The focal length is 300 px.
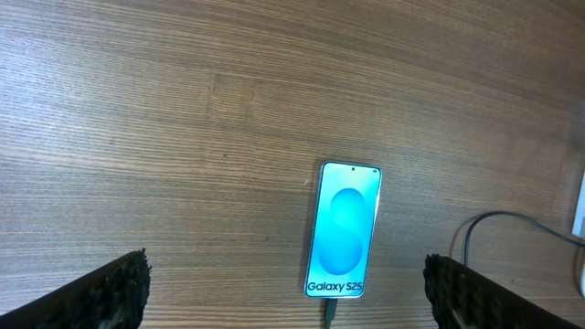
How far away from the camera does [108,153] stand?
0.833ft

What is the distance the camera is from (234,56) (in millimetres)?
277

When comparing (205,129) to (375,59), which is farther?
(375,59)

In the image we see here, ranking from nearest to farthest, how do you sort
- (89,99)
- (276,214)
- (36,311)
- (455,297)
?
(36,311), (455,297), (89,99), (276,214)

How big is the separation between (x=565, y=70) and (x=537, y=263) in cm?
27.1

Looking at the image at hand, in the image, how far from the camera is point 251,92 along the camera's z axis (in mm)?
285

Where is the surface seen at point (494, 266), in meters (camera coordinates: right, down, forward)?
(0.271, 0.136, 0.394)

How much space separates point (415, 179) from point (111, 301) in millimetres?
331

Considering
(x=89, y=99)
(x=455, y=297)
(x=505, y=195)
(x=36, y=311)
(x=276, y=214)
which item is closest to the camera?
(x=36, y=311)

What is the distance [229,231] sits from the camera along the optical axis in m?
0.289

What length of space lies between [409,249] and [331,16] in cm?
27.5

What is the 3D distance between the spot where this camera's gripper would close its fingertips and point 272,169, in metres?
0.204

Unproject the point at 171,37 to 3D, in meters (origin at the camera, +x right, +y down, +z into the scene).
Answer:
(-0.108, -0.114, 0.261)

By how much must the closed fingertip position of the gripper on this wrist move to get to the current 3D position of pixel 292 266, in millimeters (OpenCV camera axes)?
(0, 72, 216)

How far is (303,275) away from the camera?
31.6 centimetres

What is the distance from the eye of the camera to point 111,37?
24.8 centimetres

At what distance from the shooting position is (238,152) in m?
0.285

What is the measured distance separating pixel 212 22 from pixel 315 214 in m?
0.210

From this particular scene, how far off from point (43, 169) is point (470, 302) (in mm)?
303

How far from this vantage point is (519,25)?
37.1 cm

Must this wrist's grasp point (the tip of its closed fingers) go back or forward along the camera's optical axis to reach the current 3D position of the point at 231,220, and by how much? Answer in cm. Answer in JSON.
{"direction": "forward", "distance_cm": 19.4}

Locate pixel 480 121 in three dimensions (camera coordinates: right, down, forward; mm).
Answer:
(234, -55, 366)

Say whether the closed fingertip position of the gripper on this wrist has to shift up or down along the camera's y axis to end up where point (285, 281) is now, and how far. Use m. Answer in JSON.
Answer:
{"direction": "down", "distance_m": 0.089}

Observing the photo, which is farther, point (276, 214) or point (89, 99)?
point (276, 214)

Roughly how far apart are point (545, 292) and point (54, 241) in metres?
0.610

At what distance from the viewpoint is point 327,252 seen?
0.312 meters
